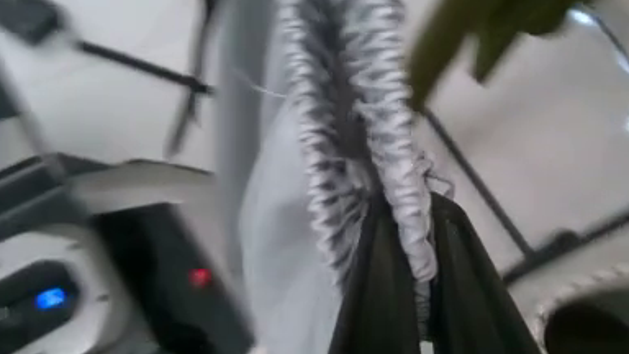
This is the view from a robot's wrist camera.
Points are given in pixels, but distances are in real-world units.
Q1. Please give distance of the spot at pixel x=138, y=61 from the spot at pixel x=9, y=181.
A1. 0.69 metres

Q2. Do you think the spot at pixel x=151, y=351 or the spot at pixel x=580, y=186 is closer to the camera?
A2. the spot at pixel x=151, y=351

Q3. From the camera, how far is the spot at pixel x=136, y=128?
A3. 1.16 metres

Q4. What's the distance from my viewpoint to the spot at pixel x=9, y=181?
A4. 0.59 metres

